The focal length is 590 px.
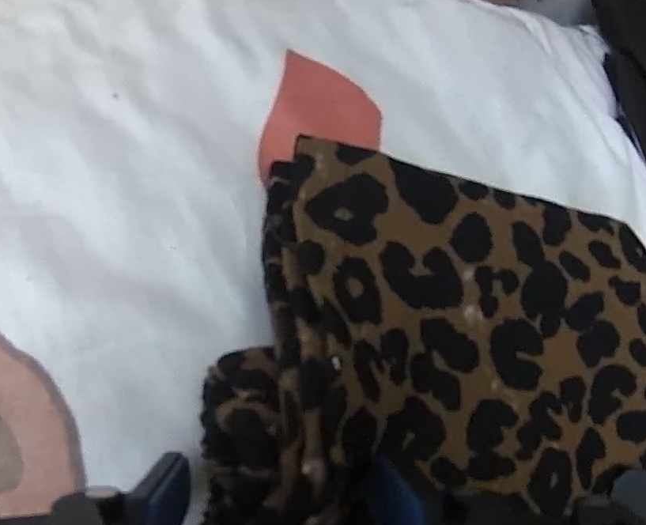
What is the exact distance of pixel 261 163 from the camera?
211 millimetres

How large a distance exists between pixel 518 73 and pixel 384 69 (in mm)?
82

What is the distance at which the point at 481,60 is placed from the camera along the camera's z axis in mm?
277

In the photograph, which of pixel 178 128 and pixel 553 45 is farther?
pixel 553 45

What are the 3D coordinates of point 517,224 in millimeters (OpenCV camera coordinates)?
(73, -15, 211)

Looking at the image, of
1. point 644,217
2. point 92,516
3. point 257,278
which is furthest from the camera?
point 644,217

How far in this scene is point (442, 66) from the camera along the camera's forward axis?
0.877ft

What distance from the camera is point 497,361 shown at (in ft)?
0.639

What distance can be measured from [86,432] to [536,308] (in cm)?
15.9

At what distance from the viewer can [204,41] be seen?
0.737 ft

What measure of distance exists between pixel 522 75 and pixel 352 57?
0.100m

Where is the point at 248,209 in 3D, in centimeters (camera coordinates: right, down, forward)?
(-2.6, -1.8, 20.2)

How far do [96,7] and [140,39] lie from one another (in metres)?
0.027

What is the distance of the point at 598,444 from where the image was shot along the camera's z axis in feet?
0.642

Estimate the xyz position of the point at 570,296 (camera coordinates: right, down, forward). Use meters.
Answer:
(0.096, 0.011, 0.213)

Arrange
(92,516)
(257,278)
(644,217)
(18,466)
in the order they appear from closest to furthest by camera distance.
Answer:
(92,516), (18,466), (257,278), (644,217)

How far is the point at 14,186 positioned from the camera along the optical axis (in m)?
0.170

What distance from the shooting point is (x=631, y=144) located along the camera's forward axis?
304mm

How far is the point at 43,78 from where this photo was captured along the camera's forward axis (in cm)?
19.1

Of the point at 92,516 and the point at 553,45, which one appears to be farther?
the point at 553,45

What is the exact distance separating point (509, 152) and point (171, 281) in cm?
17.2

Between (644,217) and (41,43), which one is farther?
(644,217)

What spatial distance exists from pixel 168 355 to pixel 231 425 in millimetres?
38
